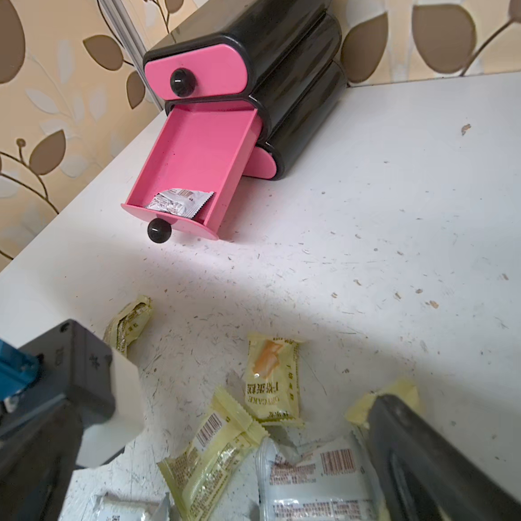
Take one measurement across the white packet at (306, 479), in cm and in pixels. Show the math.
True size: about 7.0 cm
Edges: (258, 483), (367, 476)
Size in the image = sqrt((367 - 258)^2 + (483 - 476)^2) = 109 px
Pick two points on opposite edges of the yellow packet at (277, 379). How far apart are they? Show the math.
True size: about 4.5 cm
Edges: (244, 381), (298, 378)
Size in the image = sqrt((298 - 244)^2 + (381 - 378)^2) = 54 px
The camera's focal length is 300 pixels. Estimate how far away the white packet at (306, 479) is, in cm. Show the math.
Distance from the camera = focal length * true size / size in the image = 300 * 7.0 / 109 = 19.3 cm
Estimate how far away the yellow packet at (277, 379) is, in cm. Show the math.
Distance from the camera = focal length * true size / size in the image = 300 * 4.5 / 54 = 25.0 cm
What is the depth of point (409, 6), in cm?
41.0
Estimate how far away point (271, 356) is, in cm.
25.3
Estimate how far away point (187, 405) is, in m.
0.28
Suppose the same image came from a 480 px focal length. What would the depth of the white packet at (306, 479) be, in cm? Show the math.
Distance from the camera = focal length * true size / size in the image = 480 * 7.0 / 109 = 30.8 cm
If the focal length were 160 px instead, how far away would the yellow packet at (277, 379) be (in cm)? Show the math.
Distance from the camera = focal length * true size / size in the image = 160 * 4.5 / 54 = 13.3 cm
